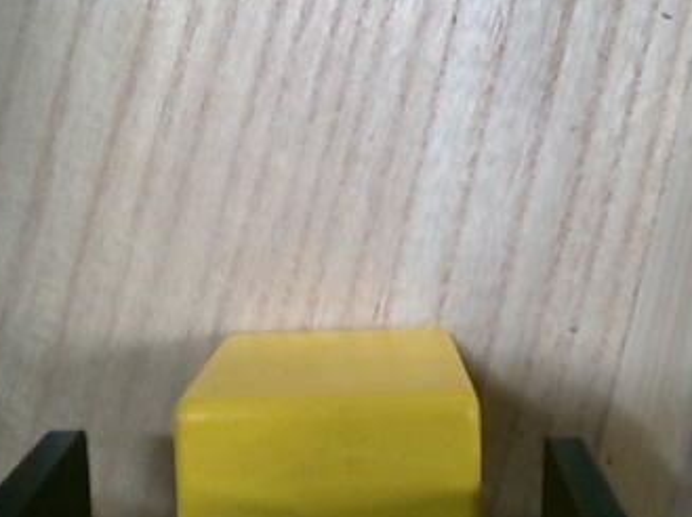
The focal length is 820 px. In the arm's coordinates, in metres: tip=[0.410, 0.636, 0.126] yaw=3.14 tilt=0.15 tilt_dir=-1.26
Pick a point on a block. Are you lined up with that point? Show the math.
Block: pixel (329, 499)
Spot straight below the gripper: (324, 461)
Error right in the image ≈ 0.003 m
Error up in the image ≈ 0.003 m
Image right, in the arm's axes = (cos(yaw), sin(yaw)) = (cos(3.14), sin(3.14)) = (-1.000, 0.002)
Image up, in the arm's axes = (-sin(yaw), cos(yaw)) = (-0.002, -1.000)
Move = error right × image right + error up × image up = 0.003 × (-1.000, 0.002) + 0.003 × (-0.002, -1.000) = (-0.003, -0.003) m
Target = tip + move = (0.410, 0.636) + (-0.003, -0.003) = (0.407, 0.633) m
Length of the move = √((-0.003)² + (-0.003)²) = 0.004 m
Lined up (within 0.02 m)? 0.004 < 0.02, so yes
